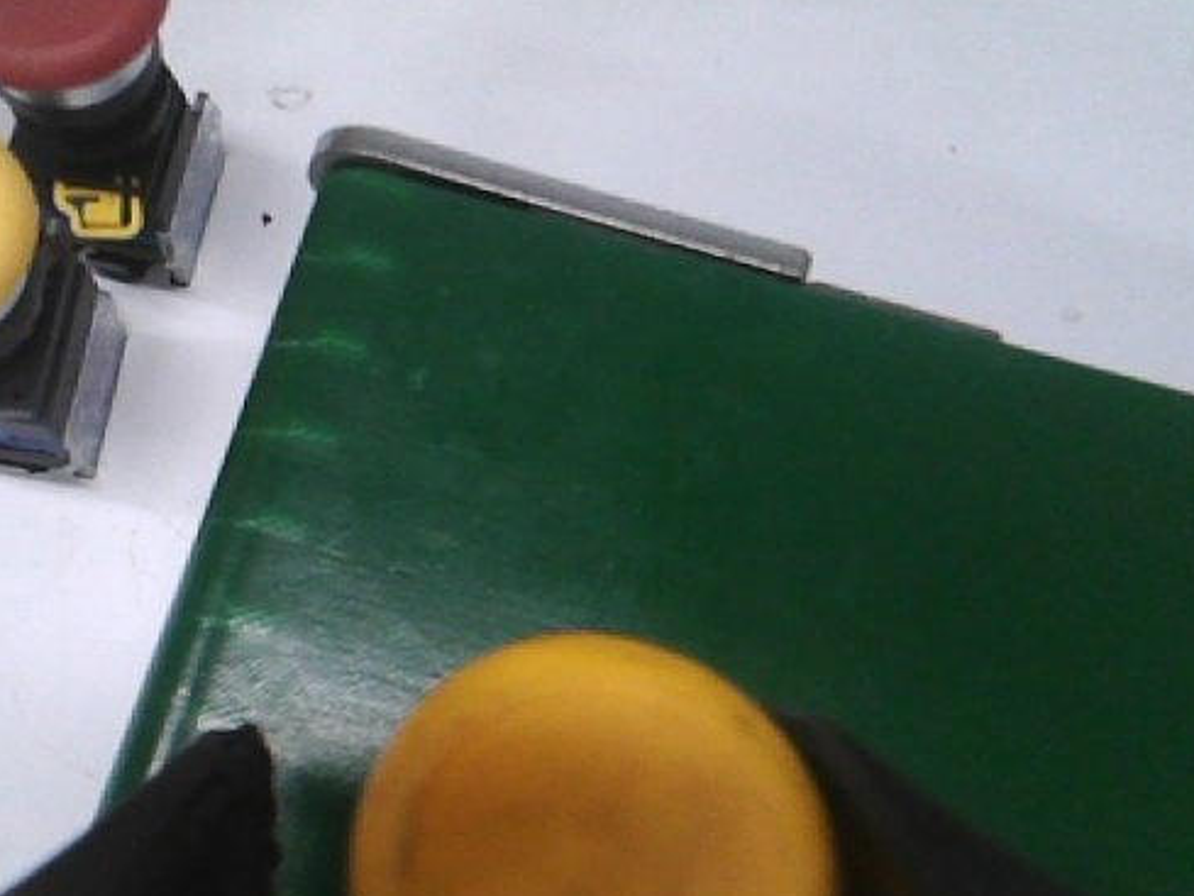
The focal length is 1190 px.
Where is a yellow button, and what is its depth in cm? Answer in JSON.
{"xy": [594, 885], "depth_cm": 9.5}
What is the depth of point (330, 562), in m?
0.175
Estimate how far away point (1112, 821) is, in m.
0.175
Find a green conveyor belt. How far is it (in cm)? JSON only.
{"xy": [748, 482], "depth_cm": 18.3}
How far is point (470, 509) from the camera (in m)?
0.179
